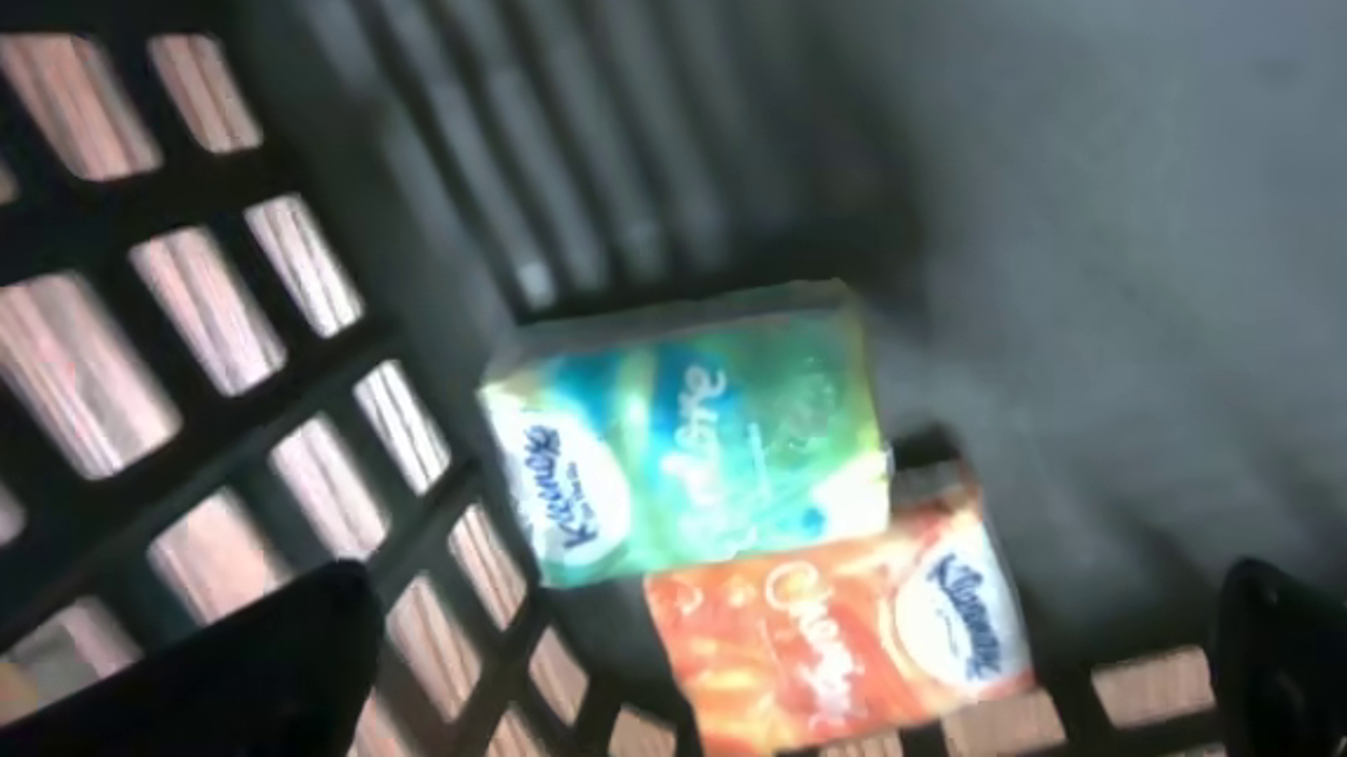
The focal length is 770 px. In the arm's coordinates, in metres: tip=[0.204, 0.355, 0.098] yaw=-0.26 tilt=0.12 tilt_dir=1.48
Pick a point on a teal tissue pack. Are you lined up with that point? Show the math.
Teal tissue pack: pixel (685, 457)
Where the gripper would land: (756, 426)
Gap right in the picture ≈ -0.013 m
Gap up in the picture ≈ -0.006 m
Picture right, in the arm's axes = (cos(yaw), sin(yaw)) = (cos(-0.26), sin(-0.26)) = (0.966, -0.257)
Picture up, in the arm's axes = (-sin(yaw), cos(yaw)) = (0.257, 0.966)
Move = gap right × picture right + gap up × picture up = -0.013 × (0.966, -0.257) + (-0.006) × (0.257, 0.966) = (-0.014, -0.002) m
Target = tip + move = (0.204, 0.355) + (-0.014, -0.002) = (0.190, 0.353) m
Distance to move = √((-0.014)² + (-0.002)²) = 0.014 m
Lined up (within 0.02 m)? 0.014 < 0.02, so yes
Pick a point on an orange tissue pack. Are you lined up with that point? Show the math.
Orange tissue pack: pixel (835, 628)
Where the gripper would land: (756, 426)
Gap right in the picture ≈ 0.017 m
Gap up in the picture ≈ -0.045 m
Picture right, in the arm's axes = (cos(yaw), sin(yaw)) = (cos(-0.26), sin(-0.26)) = (0.966, -0.257)
Picture up, in the arm's axes = (-sin(yaw), cos(yaw)) = (0.257, 0.966)
Move = gap right × picture right + gap up × picture up = 0.017 × (0.966, -0.257) + (-0.045) × (0.257, 0.966) = (0.005, -0.048) m
Target = tip + move = (0.204, 0.355) + (0.005, -0.048) = (0.209, 0.307) m
Distance to move = √(0.005² + (-0.048)²) = 0.048 m
Lined up (within 0.02 m)? 0.048 ≥ 0.02, so no
